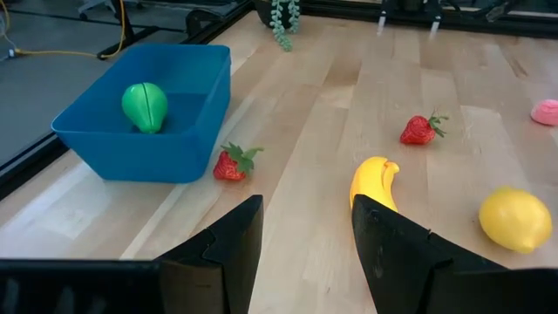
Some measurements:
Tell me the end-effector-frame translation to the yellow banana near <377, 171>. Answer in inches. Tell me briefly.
Go 2.8 inches right, 1.5 inches down and 5.1 inches forward.

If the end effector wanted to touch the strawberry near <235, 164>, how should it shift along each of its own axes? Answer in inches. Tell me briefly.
You'd move 2.1 inches left, 1.5 inches down and 5.8 inches forward.

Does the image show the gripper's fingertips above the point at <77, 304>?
Yes.

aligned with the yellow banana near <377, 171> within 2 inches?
No.

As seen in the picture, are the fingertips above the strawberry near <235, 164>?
No.

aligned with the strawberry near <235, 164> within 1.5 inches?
No.

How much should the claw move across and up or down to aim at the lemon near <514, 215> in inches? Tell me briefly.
6.4 inches right and 2.1 inches down.

